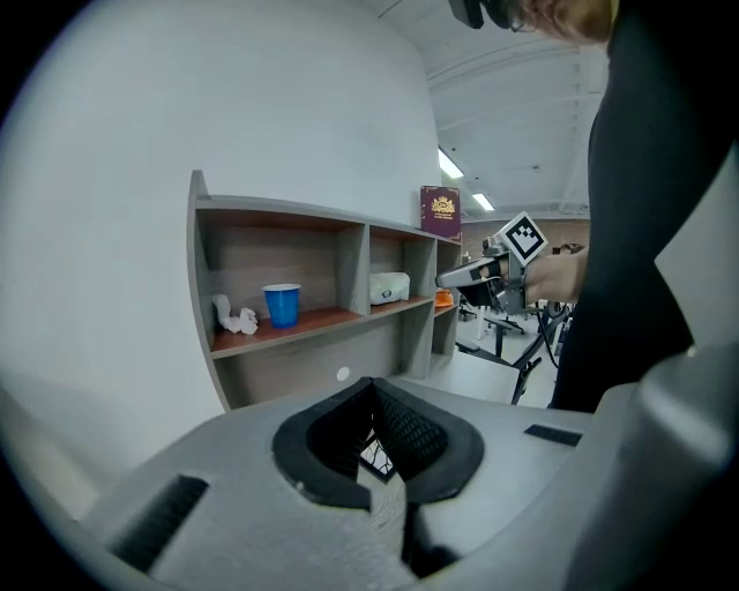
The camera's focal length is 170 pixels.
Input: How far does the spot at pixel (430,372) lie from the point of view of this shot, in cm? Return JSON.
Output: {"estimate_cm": 71.3}
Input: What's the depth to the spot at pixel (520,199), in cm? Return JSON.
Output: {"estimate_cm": 351.0}
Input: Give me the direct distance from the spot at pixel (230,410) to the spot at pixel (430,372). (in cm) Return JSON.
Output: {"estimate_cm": 72.5}
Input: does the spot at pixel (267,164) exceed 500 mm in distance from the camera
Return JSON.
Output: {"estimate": false}
